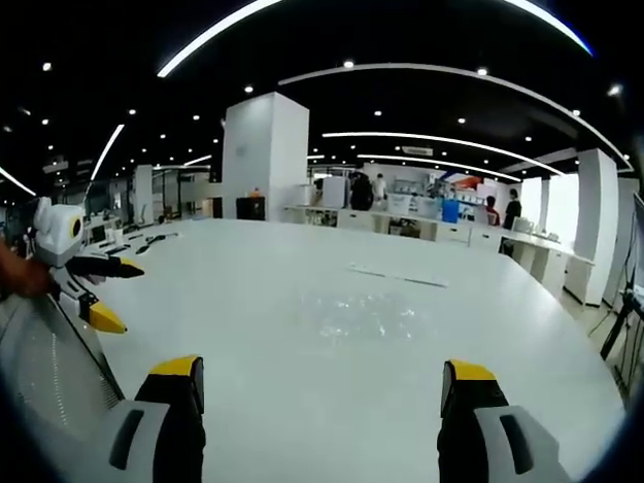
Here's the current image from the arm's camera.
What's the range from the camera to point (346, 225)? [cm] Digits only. 252.0
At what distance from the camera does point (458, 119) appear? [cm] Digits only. 329.0
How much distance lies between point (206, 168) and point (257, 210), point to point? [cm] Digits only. 467.1
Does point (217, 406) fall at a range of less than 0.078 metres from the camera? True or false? false
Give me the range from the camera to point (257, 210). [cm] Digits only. 261.1
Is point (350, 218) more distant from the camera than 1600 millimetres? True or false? true
